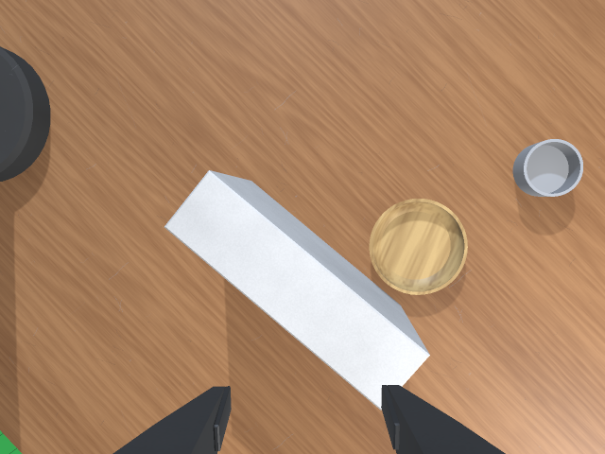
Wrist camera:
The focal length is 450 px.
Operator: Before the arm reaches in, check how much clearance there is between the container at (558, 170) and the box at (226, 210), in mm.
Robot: 101
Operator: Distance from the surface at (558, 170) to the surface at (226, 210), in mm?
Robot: 200
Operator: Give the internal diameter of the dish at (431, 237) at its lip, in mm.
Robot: 54
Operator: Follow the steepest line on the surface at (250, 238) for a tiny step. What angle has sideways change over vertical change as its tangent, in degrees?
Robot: 90
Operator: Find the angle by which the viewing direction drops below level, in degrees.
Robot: 84
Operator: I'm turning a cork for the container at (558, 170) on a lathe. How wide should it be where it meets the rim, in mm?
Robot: 29
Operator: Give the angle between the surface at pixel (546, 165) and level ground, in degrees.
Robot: 0
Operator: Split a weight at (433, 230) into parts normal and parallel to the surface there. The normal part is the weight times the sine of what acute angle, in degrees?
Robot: 90
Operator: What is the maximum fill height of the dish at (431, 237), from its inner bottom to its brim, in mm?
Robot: 9
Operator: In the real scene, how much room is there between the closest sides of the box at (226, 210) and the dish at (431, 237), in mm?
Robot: 5
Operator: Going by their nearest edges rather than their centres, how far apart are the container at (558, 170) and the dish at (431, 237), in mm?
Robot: 42
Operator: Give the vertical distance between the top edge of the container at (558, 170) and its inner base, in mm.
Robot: 13
